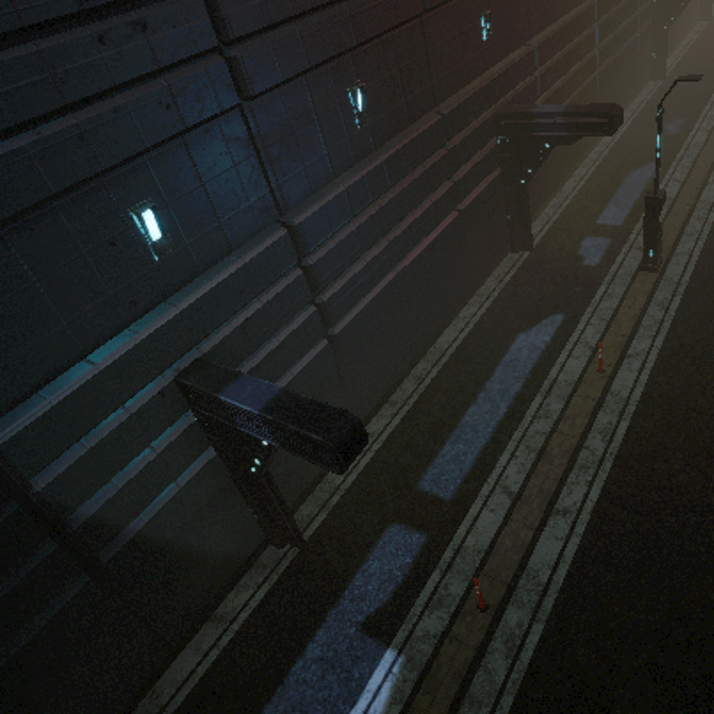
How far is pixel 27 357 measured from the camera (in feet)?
26.9

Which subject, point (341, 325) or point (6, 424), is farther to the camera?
point (341, 325)

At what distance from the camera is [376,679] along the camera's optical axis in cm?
1024

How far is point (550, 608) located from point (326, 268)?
25.3 feet

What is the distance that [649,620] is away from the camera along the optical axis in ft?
31.5

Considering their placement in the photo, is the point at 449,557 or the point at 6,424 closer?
the point at 6,424

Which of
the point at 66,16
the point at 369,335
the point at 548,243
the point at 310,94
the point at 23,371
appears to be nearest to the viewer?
the point at 66,16

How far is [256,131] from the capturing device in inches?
396

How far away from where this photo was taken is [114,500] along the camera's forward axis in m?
9.60

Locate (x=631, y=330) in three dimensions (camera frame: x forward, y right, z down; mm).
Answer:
(14660, 7412, -745)

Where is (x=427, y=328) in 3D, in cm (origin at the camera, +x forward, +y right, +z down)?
(1628, 210, -88)

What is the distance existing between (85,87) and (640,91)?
1144 inches

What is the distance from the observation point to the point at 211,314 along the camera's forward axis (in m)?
10.1

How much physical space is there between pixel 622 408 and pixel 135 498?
33.8ft

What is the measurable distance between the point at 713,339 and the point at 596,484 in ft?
17.9

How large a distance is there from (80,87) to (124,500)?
625 cm

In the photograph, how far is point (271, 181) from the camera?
34.9 feet

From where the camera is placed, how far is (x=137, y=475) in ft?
32.2

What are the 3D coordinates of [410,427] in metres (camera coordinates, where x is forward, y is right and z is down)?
(14.28, 1.38, 1.70)

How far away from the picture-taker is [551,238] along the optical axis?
19042 millimetres

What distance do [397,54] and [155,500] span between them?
10.6 meters

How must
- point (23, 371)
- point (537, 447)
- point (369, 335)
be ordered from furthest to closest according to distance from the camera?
point (369, 335)
point (537, 447)
point (23, 371)

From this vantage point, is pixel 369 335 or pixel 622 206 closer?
pixel 369 335
